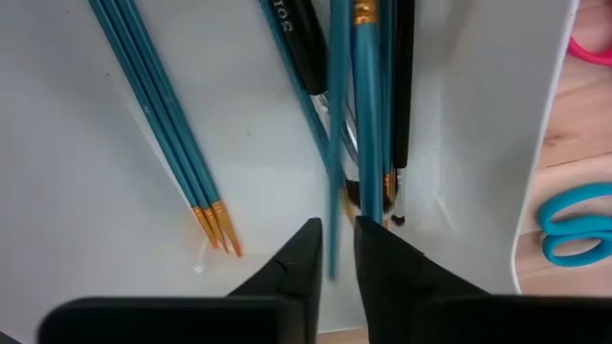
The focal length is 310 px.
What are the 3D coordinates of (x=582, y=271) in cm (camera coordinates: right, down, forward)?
(18.3, 6.6, 20.2)

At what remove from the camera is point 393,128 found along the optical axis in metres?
0.130

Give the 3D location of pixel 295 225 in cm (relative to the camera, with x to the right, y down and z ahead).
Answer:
(-0.6, 2.9, 16.9)

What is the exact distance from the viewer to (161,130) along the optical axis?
0.130 meters

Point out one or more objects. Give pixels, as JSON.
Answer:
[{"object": "teal brush", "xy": [337, 143]}]

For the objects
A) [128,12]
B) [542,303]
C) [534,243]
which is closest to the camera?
[542,303]

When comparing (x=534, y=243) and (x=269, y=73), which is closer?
(x=269, y=73)

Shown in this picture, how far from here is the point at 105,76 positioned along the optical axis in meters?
0.119

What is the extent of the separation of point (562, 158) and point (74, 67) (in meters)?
0.212

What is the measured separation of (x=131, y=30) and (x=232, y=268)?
0.424 ft

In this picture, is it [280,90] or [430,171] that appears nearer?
[280,90]

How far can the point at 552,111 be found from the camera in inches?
5.25

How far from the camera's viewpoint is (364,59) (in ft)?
0.322

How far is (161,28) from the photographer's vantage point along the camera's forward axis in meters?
0.112

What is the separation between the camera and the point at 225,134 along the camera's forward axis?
13.7 centimetres

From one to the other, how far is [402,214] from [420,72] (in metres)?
0.074

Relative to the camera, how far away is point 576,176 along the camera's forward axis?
15.5cm

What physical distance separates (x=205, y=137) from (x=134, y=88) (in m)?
0.033
